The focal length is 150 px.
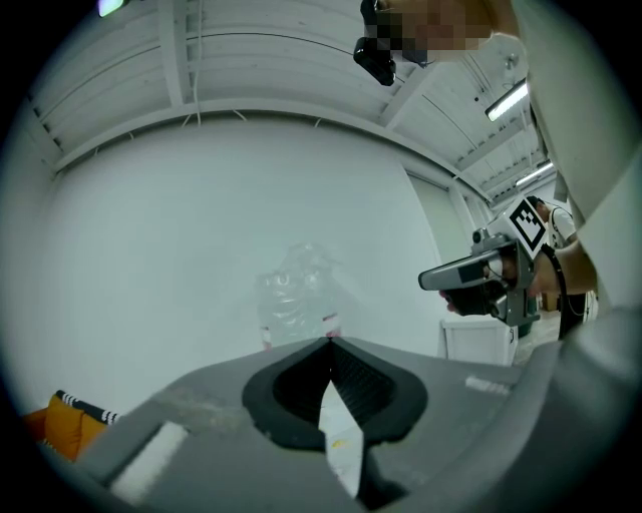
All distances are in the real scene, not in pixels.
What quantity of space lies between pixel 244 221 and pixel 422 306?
129.5 centimetres

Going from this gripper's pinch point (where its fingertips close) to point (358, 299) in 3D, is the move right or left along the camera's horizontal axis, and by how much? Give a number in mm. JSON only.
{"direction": "right", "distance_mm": 193}

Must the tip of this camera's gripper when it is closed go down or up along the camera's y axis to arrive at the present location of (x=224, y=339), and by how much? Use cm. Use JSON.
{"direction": "down", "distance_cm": 31.9}

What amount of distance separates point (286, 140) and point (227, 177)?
0.549m

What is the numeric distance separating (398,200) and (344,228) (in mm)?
653

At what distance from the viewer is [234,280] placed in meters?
0.659

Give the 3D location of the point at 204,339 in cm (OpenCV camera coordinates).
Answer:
(-55.4, 37.8, 55.0)

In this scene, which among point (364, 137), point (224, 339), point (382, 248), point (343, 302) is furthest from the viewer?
point (364, 137)

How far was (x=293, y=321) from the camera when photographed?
1.232ft

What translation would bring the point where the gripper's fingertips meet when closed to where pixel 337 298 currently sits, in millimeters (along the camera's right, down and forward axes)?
(70, 159, 681)

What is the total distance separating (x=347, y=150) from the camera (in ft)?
3.749

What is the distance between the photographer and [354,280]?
2.782ft

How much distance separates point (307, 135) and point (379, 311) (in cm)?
143.1

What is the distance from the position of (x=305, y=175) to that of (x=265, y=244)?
55.0 cm

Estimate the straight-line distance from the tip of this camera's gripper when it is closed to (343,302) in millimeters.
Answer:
717

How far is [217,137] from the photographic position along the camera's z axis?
31.66 inches

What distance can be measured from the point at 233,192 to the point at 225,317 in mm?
674

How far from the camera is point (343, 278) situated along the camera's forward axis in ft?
2.728

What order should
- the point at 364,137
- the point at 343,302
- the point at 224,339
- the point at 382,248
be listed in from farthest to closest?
the point at 364,137, the point at 382,248, the point at 343,302, the point at 224,339

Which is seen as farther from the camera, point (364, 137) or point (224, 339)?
point (364, 137)

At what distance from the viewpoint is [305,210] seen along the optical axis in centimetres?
86.7

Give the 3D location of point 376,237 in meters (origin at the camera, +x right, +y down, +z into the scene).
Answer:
(0.360, -0.139, 0.980)

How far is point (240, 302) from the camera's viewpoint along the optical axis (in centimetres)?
64.0

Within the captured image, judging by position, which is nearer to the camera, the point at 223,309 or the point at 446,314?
the point at 223,309

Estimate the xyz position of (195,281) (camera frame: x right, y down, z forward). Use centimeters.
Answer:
(-61.8, 10.9, 60.2)

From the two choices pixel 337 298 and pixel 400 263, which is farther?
pixel 400 263

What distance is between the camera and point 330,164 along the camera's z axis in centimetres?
103.0
